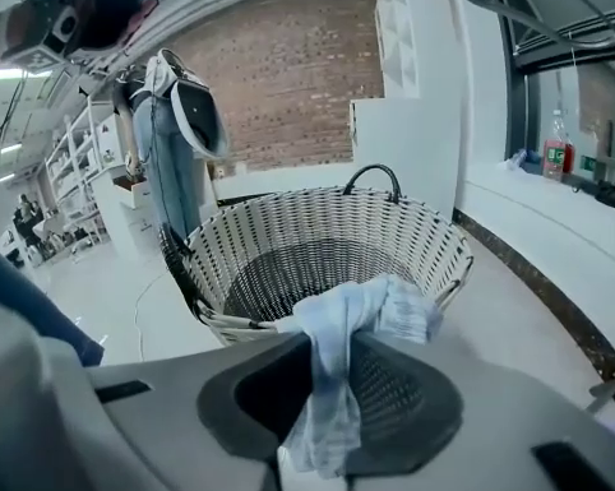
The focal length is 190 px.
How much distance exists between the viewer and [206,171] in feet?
7.566

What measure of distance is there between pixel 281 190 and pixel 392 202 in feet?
6.984

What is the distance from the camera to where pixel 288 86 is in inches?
69.01

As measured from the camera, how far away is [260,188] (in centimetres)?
237.4

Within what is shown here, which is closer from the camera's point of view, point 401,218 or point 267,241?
point 401,218

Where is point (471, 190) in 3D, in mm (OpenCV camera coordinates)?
(935, -315, 854)

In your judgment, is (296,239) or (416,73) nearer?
(296,239)

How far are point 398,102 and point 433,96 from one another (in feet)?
0.655

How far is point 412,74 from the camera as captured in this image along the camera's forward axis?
0.816 metres

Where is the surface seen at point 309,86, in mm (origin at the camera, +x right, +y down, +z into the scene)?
(-27, -1703, 1718)

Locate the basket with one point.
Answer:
(313, 208)

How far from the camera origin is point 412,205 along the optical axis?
0.312 m

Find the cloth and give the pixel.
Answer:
(351,319)

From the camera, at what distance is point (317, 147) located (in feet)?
6.666

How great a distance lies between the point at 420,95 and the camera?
0.739m

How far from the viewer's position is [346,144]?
1.948 metres

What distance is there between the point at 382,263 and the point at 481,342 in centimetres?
42.3

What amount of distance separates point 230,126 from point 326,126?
116.6 cm
